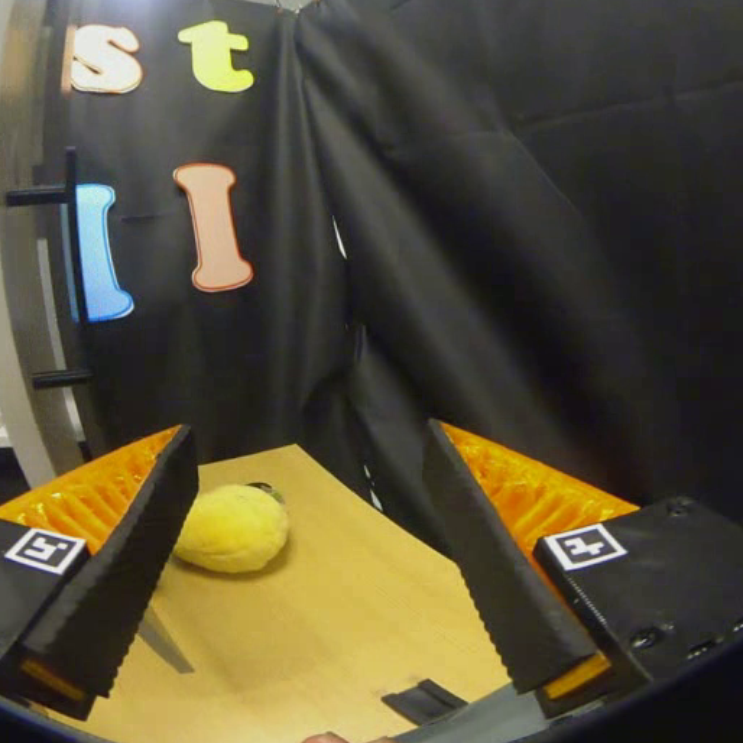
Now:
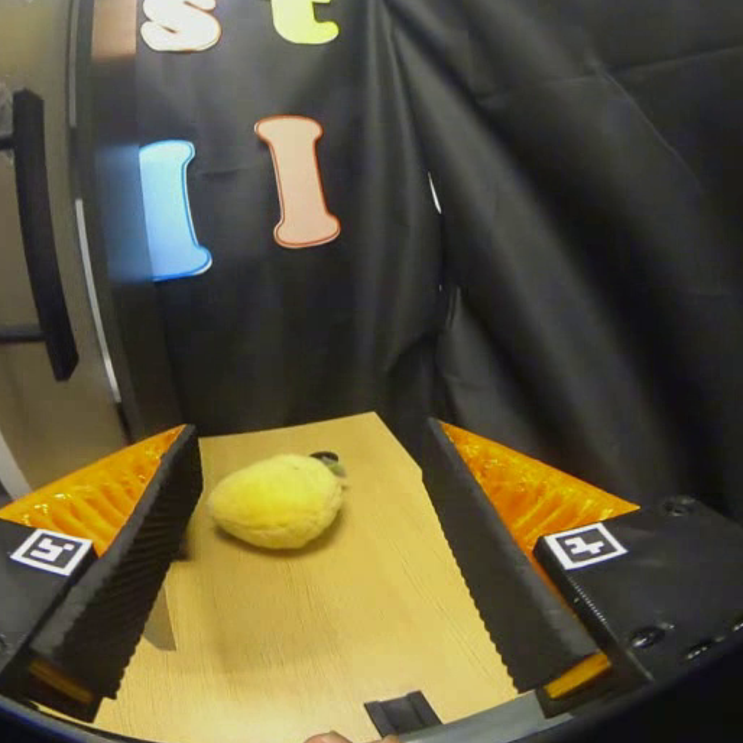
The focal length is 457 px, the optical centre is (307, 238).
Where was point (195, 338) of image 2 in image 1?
[119, 381]
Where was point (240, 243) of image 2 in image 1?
[159, 287]
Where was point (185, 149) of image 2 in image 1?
[106, 193]
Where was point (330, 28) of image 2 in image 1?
[245, 76]
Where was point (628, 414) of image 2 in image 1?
[540, 428]
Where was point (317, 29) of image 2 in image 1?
[233, 77]
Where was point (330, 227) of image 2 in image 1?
[243, 272]
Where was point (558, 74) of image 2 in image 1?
[463, 128]
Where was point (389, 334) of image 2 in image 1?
[302, 371]
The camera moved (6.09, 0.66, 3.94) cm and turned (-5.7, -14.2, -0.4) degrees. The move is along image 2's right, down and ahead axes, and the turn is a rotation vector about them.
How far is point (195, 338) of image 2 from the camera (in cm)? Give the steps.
In image 1: (119, 381)
Lens distortion: too large to triangulate
Depth by eye ≈ 85.9 cm
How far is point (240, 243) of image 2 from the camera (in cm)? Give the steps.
In image 1: (159, 287)
Lens distortion: too large to triangulate
Depth by eye ≈ 89.6 cm
